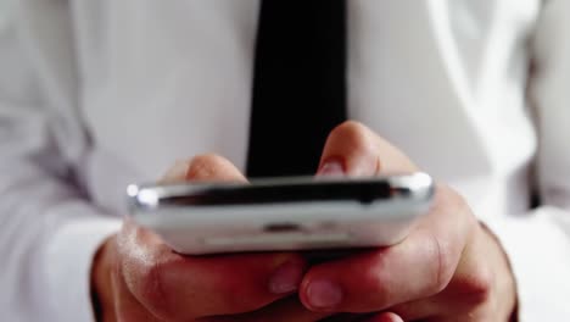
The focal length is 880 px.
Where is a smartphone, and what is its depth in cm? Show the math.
Pixel: (283, 212)
Opposite edges: (134, 217), (429, 205)
Span in the image = sqrt((429 - 134)**2 + (217 - 205)**2) = 295 px
Physical span ~ 6.7 cm
Distance = focal length * physical span / span in the image = 880 * 6.7 / 295 = 20.0 cm
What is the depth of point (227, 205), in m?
0.198
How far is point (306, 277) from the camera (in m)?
0.237
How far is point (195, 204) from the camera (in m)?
0.198
